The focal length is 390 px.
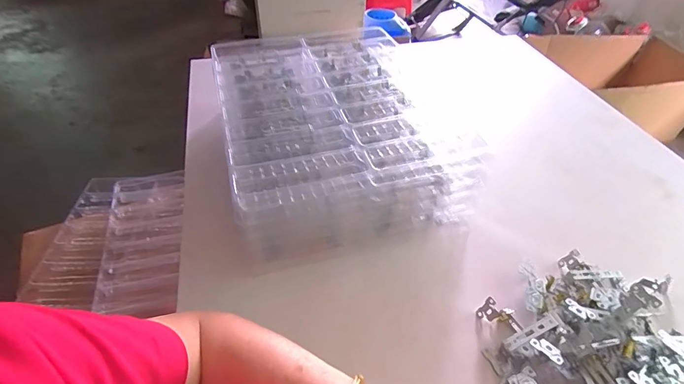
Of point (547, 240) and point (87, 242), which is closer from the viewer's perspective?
point (547, 240)

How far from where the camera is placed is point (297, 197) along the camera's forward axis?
0.477 m

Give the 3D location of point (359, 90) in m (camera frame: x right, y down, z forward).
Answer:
(0.029, -0.174, 0.667)

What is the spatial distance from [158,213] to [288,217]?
0.573m

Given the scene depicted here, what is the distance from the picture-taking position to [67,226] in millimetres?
900

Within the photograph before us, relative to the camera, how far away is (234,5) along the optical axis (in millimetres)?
2487

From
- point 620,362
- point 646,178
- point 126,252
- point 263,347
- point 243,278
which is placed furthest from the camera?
point 126,252

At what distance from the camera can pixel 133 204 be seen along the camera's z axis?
36.22 inches

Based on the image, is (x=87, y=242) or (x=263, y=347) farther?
(x=87, y=242)

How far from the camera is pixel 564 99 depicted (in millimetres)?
861

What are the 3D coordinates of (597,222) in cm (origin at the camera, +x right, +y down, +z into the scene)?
(41.5, 4.9, 63.2)

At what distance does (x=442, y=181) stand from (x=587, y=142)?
1.383 feet

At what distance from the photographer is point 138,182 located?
93.5cm

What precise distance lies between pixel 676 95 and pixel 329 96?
1965 millimetres

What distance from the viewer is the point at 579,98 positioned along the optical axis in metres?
0.849

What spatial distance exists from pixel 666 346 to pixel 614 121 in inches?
19.97

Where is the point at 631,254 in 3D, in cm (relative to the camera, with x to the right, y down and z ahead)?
(44.0, 9.5, 59.1)

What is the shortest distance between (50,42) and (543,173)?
8.989 feet

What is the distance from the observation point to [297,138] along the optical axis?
1.856 ft

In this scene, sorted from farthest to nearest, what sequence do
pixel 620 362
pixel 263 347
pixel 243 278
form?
pixel 243 278 > pixel 620 362 > pixel 263 347

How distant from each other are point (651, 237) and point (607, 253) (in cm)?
8.5

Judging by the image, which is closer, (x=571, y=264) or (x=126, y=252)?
(x=571, y=264)

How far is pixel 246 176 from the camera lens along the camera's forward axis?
0.496 m
